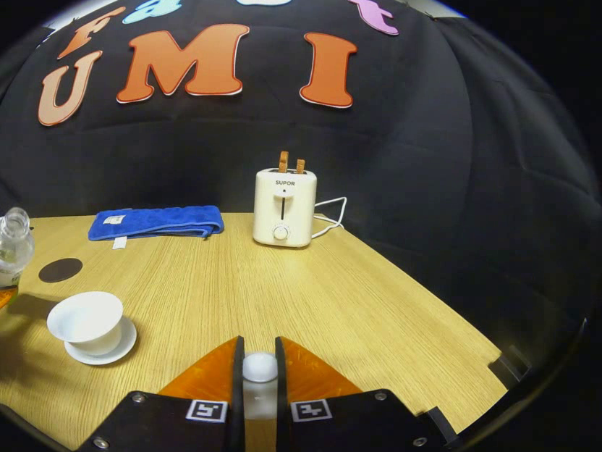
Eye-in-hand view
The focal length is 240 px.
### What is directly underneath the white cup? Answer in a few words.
A white saucer

### depth of the point at 422,356
In inches, please. Just the number.
7.8

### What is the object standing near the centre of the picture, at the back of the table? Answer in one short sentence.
It is a white toaster.

### Tell me how far into the scene the spot at 260,367 sits, measured from the camera. In inches, please. Just the number.
4.4

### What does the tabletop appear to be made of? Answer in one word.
Wood

### If I'm looking through this camera, how far away is the spot at 299,290? In inches, please. Just the number.
12.5

### Depth reading at the coaster at 60,270? In inches, please. Just the number.
9.1

